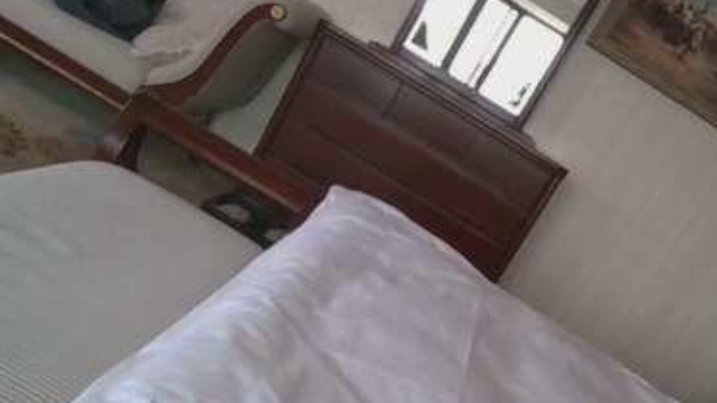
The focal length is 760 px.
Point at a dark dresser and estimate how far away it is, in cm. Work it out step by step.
Pixel: (363, 120)
Opposite edges: (289, 85), (537, 215)
Size in pixels = √((537 − 289)² + (215 − 85)²) = 280 px
Actual size ≈ 113.3 cm
Depth = focal length × actual size / size in pixels = 760 × 113.3 / 280 = 307.5 cm
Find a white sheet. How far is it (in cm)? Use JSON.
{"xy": [363, 355], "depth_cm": 96.5}
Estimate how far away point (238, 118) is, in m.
3.50
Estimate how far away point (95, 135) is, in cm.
297.6
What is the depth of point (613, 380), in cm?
158.6
